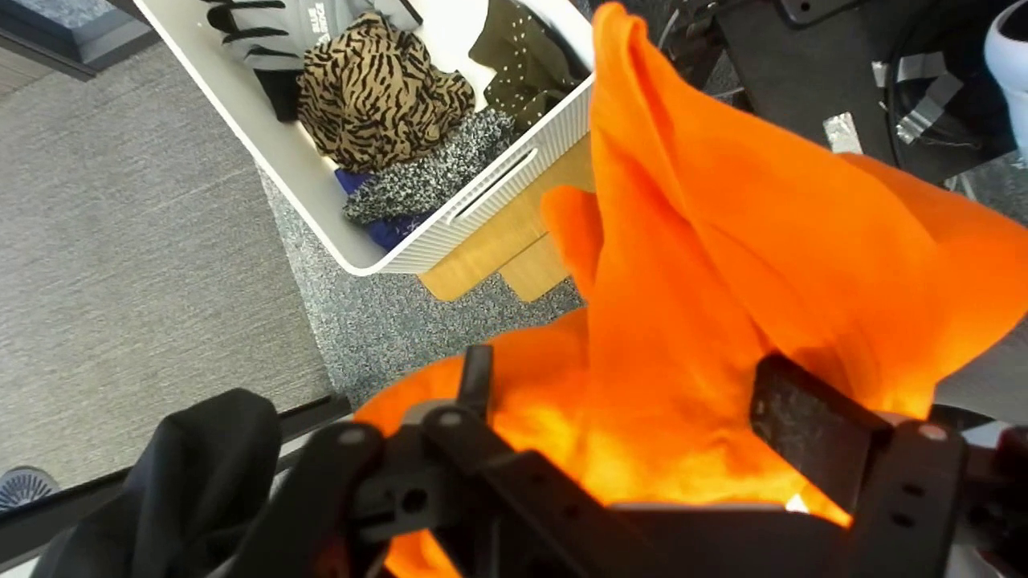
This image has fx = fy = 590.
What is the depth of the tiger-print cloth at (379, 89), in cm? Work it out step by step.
Physical size ≈ 16.9 cm
Endpoints: (320, 151), (423, 45)
Apparent size = √((423 - 320)² + (151 - 45)²) = 148 px
Depth = focal length × physical size / apparent size = 590 × 16.9 / 148 = 67.4 cm
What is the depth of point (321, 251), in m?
1.412
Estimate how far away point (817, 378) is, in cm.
14.9
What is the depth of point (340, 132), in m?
0.646
